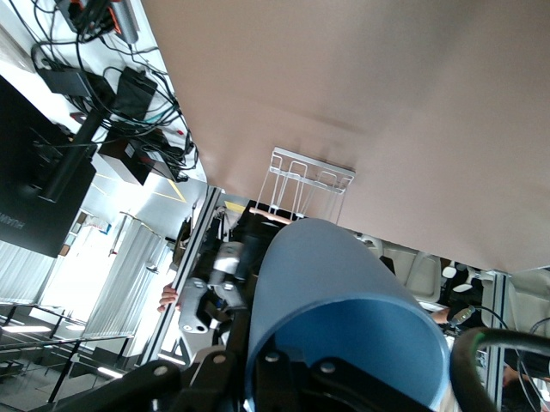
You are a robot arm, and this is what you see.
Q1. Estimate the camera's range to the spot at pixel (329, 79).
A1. About 0.598 metres.

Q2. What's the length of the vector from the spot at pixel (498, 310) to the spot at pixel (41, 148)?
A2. About 1.658 metres.

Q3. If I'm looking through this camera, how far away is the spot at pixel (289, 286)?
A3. About 0.136 metres.

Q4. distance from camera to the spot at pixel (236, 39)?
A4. About 0.578 metres.

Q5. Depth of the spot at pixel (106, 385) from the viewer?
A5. About 0.102 metres.

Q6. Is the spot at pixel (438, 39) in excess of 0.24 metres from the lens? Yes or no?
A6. Yes.

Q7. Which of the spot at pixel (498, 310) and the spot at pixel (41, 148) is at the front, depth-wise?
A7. The spot at pixel (41, 148).

